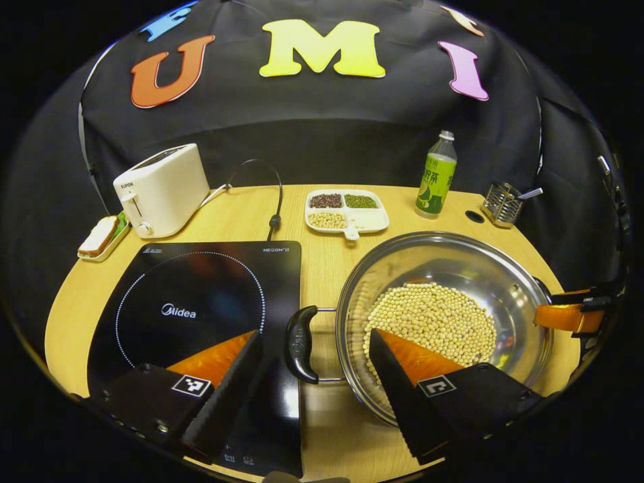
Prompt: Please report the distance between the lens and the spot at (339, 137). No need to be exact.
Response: About 52cm from the camera.

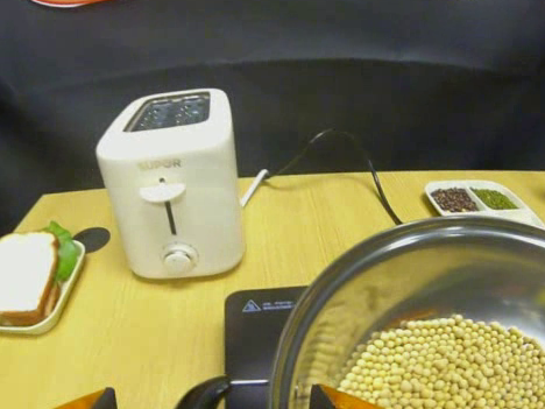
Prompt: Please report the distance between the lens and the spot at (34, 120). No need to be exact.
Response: About 50cm from the camera.

